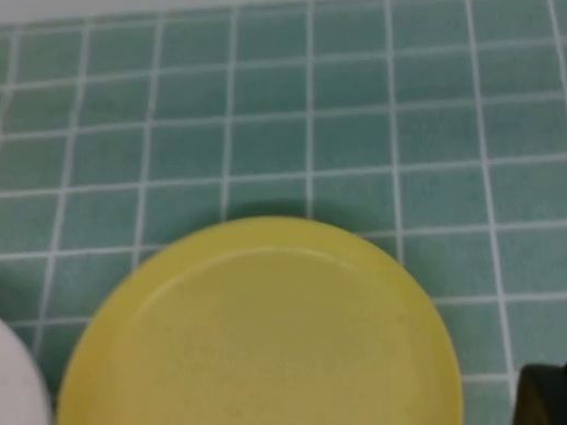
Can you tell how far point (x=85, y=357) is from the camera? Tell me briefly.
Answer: Around 34.7cm.
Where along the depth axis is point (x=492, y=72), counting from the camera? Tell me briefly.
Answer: Its depth is about 40.1cm.
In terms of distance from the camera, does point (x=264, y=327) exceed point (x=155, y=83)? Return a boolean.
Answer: false
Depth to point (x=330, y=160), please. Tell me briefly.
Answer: 39.1cm from the camera.
